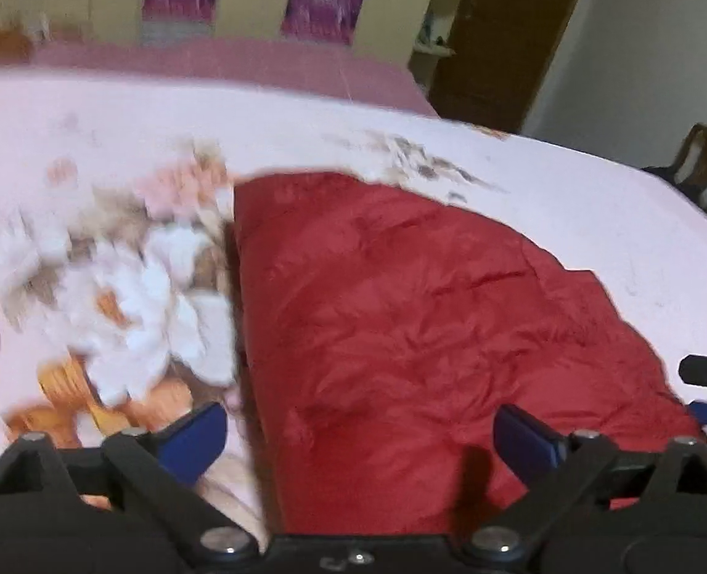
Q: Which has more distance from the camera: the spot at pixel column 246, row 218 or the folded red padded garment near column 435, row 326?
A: The spot at pixel column 246, row 218 is farther.
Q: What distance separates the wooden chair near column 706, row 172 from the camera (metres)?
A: Depth: 1.62 m.
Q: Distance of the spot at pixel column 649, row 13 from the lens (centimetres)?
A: About 183 cm.
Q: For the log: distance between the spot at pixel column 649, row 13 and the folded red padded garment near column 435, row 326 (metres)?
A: Approximately 2.76 m.
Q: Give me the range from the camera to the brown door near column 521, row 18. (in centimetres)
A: I'd say 241 cm.
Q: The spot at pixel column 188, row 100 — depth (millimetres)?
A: About 471 mm.
